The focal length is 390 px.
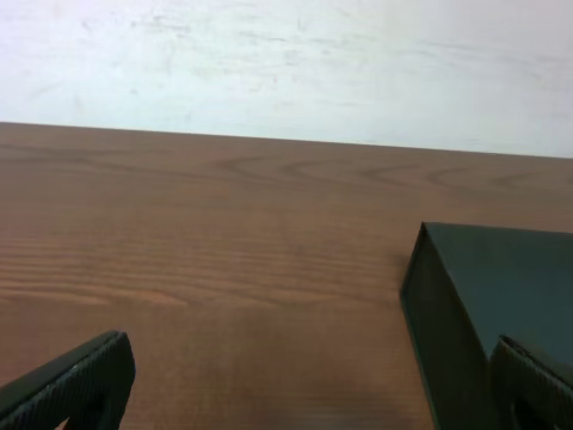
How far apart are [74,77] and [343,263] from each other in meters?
0.48

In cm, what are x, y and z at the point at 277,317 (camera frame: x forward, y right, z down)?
(31.6, -0.7, 8.3)

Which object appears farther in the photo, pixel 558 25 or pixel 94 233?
pixel 558 25

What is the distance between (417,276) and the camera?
304mm

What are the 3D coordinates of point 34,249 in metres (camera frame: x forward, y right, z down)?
(0.364, -0.230, 0.031)

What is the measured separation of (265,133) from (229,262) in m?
0.31

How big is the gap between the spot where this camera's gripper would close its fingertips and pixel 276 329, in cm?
21.9

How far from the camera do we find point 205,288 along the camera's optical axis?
337 millimetres

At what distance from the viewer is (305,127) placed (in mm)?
617

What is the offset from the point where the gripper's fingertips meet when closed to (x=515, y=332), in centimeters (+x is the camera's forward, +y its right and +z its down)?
(11.3, 12.3, 3.2)

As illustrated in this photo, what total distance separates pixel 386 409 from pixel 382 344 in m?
0.05

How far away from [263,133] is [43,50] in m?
0.32

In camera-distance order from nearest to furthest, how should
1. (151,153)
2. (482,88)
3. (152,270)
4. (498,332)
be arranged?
(498,332), (152,270), (151,153), (482,88)

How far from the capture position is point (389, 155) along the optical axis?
0.60m

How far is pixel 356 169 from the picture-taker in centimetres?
54.9

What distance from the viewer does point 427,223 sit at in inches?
11.62

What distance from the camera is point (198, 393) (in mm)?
258

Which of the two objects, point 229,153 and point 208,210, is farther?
point 229,153

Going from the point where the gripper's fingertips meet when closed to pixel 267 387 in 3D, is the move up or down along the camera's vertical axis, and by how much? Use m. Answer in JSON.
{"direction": "down", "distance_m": 0.084}

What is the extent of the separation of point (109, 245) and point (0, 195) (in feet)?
0.52

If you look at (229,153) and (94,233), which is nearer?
(94,233)

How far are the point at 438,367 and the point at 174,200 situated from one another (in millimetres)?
324

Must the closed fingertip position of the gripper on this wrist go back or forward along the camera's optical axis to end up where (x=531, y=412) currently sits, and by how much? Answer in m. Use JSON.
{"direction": "back", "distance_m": 0.019}

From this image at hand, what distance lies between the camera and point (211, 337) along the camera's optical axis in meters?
0.29

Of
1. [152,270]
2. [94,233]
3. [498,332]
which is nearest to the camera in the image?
[498,332]

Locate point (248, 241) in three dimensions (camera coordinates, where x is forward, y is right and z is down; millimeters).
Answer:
(395, -37, 27)

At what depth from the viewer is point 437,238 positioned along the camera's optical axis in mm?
280
